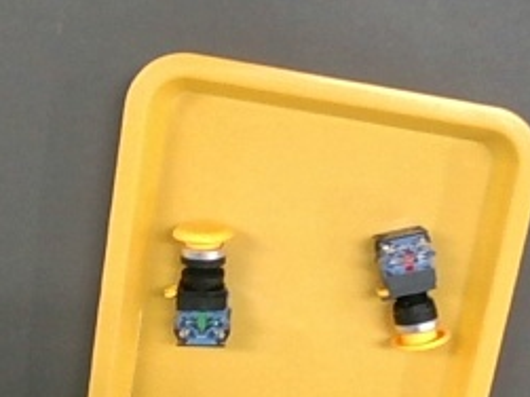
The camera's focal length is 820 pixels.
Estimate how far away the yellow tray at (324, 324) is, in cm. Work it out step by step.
True size ≈ 26.3 cm
Opposite edges: (102, 287), (497, 353)
Size in pixels = sqrt((497 - 102)^2 + (353 - 287)^2) = 400 px
Distance from the camera = focal length * true size / size in pixels = 820 * 26.3 / 400 = 53.9 cm
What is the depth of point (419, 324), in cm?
53.2
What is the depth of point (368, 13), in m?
0.522
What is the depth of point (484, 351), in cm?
54.1
